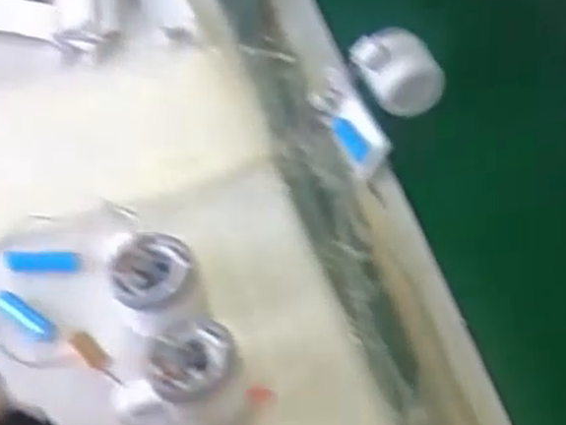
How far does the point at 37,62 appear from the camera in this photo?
2.435 ft

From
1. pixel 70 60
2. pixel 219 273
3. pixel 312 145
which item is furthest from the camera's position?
pixel 70 60

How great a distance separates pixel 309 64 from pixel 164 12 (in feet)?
0.506

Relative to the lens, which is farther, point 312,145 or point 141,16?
point 141,16

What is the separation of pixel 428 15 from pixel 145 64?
55.5 cm

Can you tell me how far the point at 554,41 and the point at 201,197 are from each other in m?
0.735

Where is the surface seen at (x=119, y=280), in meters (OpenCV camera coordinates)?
(-0.110, 0.046, 0.536)

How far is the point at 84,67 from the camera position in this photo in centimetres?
73.1

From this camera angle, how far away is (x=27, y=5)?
2.492 feet

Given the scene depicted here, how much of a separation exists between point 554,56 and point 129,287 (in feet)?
2.799

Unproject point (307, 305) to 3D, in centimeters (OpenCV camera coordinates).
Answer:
(1.8, 6.8, 57.3)

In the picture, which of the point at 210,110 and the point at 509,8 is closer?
the point at 210,110

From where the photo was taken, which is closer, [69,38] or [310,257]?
[310,257]

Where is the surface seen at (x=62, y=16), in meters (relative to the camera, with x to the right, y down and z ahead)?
(-0.202, -0.180, 0.741)

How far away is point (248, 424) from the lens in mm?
498

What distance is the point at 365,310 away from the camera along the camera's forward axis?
1.875 ft

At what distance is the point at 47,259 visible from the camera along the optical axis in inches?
23.38

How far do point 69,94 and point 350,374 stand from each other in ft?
1.223

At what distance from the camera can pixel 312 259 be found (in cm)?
58.8

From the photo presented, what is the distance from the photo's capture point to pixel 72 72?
2.403ft

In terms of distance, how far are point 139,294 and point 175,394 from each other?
0.079m

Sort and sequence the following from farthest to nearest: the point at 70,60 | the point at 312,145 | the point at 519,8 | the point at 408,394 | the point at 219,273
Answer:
the point at 519,8 > the point at 70,60 > the point at 312,145 > the point at 219,273 > the point at 408,394

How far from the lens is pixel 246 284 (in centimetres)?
58.3
